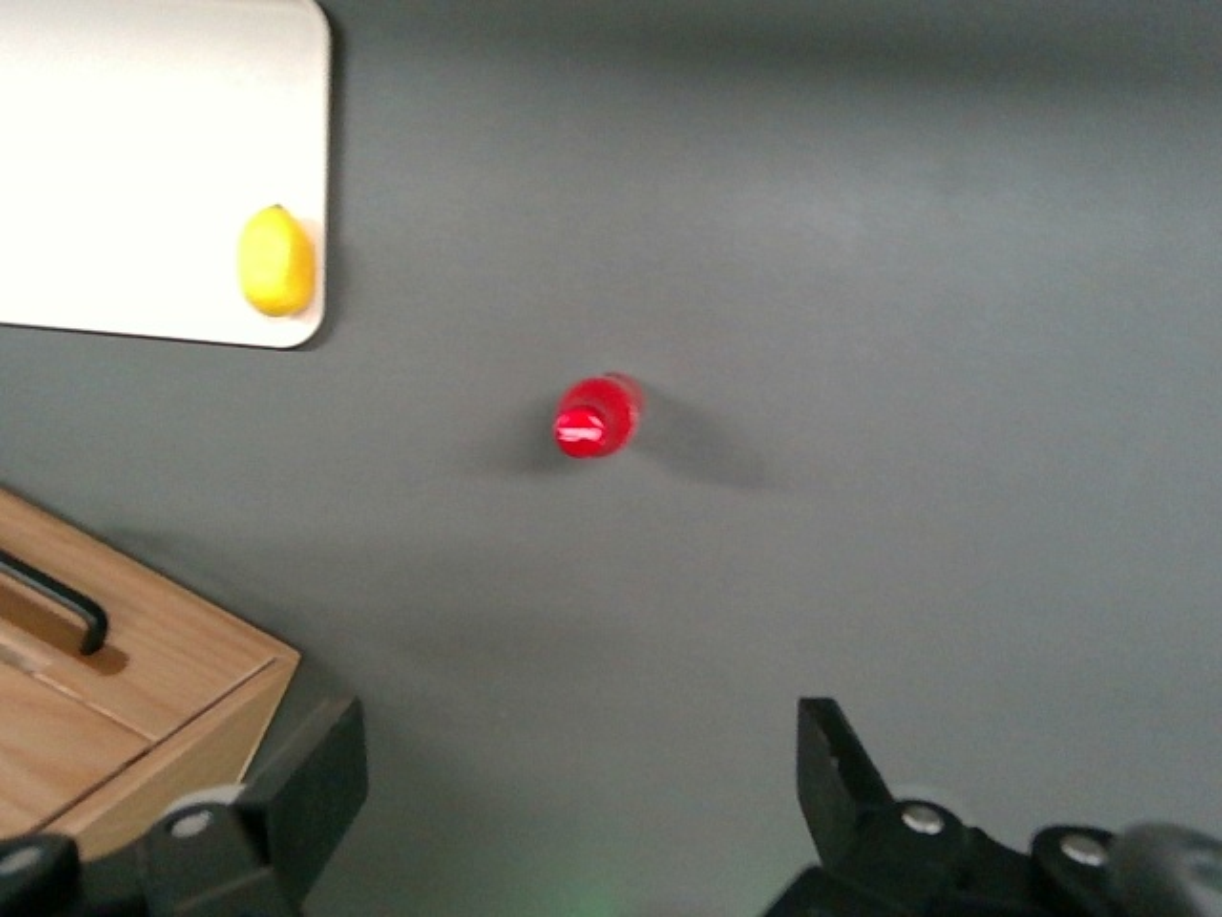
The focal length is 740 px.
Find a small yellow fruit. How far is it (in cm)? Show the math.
Position in the image: (273, 247)
Edge pixels: (276, 205), (276, 316)
Span in the image = 316 − 205 = 111 px
Real span ≈ 8.1 cm
Depth = focal length × real span ÷ span in the image = 740 × 8.1 ÷ 111 = 54.0 cm
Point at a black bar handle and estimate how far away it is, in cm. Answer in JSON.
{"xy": [48, 587], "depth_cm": 49.5}
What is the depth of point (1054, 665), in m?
0.600
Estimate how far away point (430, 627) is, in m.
0.629
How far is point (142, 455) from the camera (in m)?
0.620
